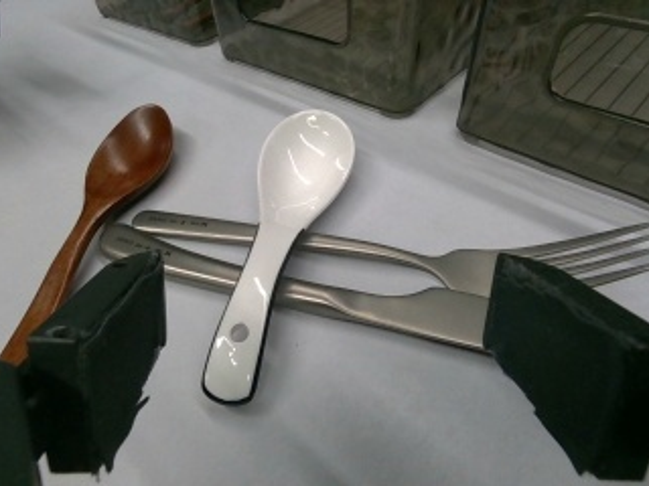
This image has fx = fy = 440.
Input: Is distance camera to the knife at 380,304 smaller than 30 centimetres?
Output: Yes
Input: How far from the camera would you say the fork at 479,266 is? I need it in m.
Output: 0.164 metres
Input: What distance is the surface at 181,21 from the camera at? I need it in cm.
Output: 31.1 centimetres
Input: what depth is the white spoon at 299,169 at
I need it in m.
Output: 0.188 metres
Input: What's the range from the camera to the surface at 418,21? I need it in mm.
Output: 201 millimetres
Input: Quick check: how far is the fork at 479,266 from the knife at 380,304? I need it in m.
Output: 0.040 metres
